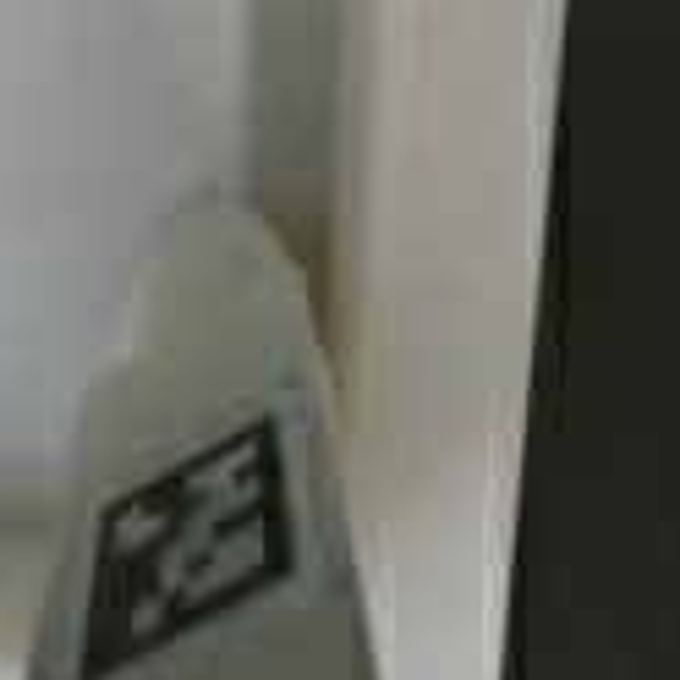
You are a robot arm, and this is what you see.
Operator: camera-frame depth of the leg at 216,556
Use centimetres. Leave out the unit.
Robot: 8.6
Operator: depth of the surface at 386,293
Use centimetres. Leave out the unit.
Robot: 12.6
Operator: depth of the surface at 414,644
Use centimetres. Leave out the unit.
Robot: 13.7
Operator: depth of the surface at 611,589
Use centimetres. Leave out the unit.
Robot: 17.6
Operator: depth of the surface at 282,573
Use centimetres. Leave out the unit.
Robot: 8.2
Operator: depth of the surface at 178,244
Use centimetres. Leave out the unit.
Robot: 14.0
